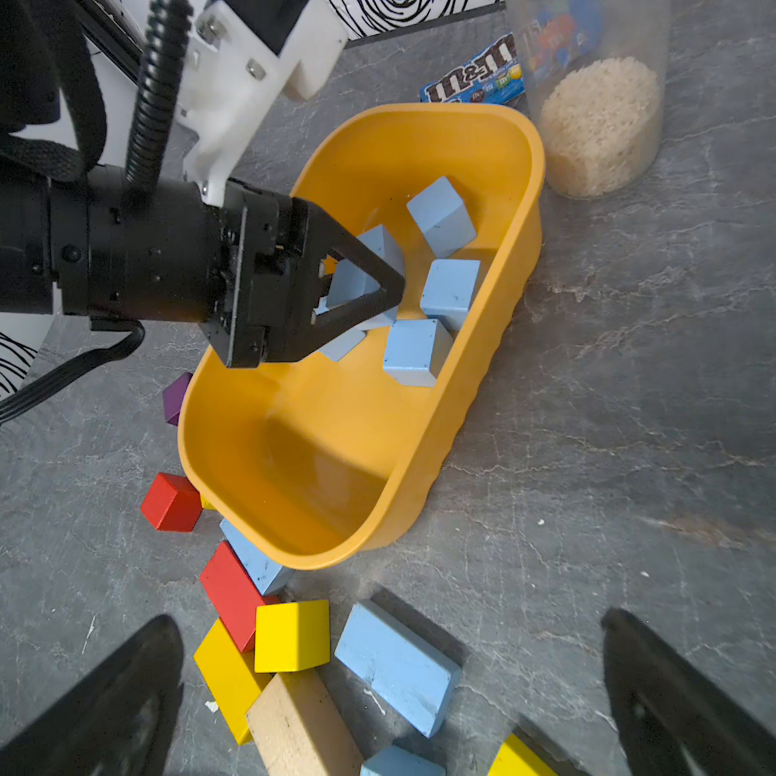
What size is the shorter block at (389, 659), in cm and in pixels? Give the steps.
Actual size ≈ 6.2 cm
Edge pixels: (345, 624), (447, 705)
Size in the image = √((447 − 345)² + (705 − 624)²) = 130 px
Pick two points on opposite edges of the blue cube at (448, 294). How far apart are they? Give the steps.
Actual size ≈ 3.4 cm
Edge pixels: (440, 320), (459, 259)
Size in the image = √((459 − 440)² + (320 − 259)²) = 64 px
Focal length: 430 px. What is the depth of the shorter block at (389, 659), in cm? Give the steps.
Depth = focal length × actual size ÷ size in the image = 430 × 6.2 ÷ 130 = 20.5 cm
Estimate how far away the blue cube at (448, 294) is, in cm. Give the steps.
Depth = focal length × actual size ÷ size in the image = 430 × 3.4 ÷ 64 = 22.8 cm
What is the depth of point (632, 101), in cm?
21.0
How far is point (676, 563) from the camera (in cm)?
18.7
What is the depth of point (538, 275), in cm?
26.0
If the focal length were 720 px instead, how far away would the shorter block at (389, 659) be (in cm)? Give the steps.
Depth = focal length × actual size ÷ size in the image = 720 × 6.2 ÷ 130 = 34.3 cm
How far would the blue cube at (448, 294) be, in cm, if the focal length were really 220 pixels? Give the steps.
Depth = focal length × actual size ÷ size in the image = 220 × 3.4 ÷ 64 = 11.7 cm
